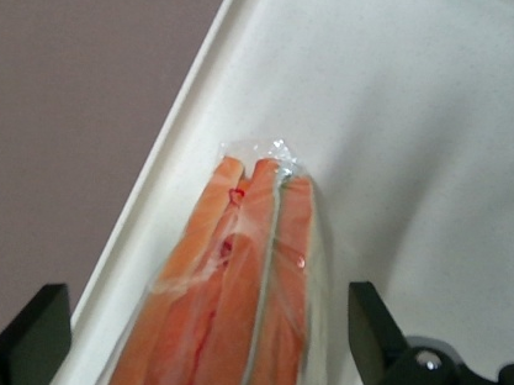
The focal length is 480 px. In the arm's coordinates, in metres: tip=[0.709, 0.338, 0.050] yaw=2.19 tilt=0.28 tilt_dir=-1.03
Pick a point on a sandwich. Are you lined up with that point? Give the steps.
Sandwich: pixel (238, 296)
Spot straight below the gripper: (213, 287)
Gap right in the image ≈ 0.015 m
Gap up in the image ≈ 0.007 m
Image right, in the arm's axes = (cos(yaw), sin(yaw)) = (cos(2.19), sin(2.19)) = (-0.580, 0.814)
Image up, in the arm's axes = (-sin(yaw), cos(yaw)) = (-0.814, -0.580)
Move = gap right · image right + gap up · image up = 0.015 · (-0.580, 0.814) + 0.007 · (-0.814, -0.580) = (-0.014, 0.008) m
Target = tip + move = (0.709, 0.338) + (-0.014, 0.008) = (0.695, 0.346) m
Distance to move = √((-0.014)² + 0.008²) = 0.016 m
Lined up (within 0.02 m)? 0.016 < 0.02, so yes
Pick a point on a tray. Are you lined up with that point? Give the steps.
Tray: pixel (435, 74)
Spot straight below the gripper: (213, 287)
Gap right in the image ≈ 0.071 m
Gap up in the image ≈ 0.067 m
Image right, in the arm's axes = (cos(yaw), sin(yaw)) = (cos(2.19), sin(2.19)) = (-0.580, 0.814)
Image up, in the arm's axes = (-sin(yaw), cos(yaw)) = (-0.814, -0.580)
Move = gap right · image right + gap up · image up = 0.071 · (-0.580, 0.814) + 0.067 · (-0.814, -0.580) = (-0.096, 0.019) m
Target = tip + move = (0.709, 0.338) + (-0.096, 0.019) = (0.613, 0.357) m
Distance to move = √((-0.096)² + 0.019²) = 0.098 m
Lined up (within 0.02 m)? 0.098 ≥ 0.02, so no
